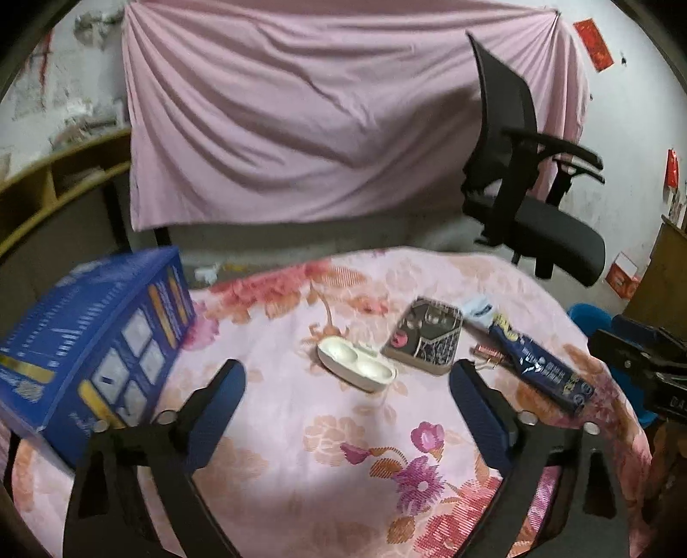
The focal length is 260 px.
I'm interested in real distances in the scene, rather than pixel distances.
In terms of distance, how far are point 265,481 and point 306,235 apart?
1.067 meters

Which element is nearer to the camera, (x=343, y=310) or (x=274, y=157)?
(x=343, y=310)

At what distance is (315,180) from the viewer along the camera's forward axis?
0.896 meters

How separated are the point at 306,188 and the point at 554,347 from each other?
0.901 meters

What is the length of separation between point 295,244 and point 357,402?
103.5 centimetres

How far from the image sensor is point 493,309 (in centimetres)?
23.7

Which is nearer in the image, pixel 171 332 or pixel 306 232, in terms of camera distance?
pixel 171 332

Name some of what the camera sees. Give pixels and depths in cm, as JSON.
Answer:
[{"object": "black office chair", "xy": [526, 185], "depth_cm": 42.6}, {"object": "gray floor", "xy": [300, 240], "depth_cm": 112.0}, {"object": "big pink sheet", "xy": [343, 112], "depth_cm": 75.8}, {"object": "desk", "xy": [343, 429], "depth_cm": 14.0}]

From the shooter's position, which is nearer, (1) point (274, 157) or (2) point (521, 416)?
(2) point (521, 416)

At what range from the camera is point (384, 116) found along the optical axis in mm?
773

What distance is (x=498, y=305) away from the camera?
249 millimetres

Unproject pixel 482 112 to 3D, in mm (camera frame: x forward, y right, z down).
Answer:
(466, 333, -428)

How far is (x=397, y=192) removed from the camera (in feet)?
3.116

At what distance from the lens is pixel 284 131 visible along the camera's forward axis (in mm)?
772

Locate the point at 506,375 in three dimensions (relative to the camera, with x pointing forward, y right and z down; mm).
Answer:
(183, 135, 72)

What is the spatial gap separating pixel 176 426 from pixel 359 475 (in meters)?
0.100

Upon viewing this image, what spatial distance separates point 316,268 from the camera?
0.282 meters

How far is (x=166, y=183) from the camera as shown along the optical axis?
30.55 inches
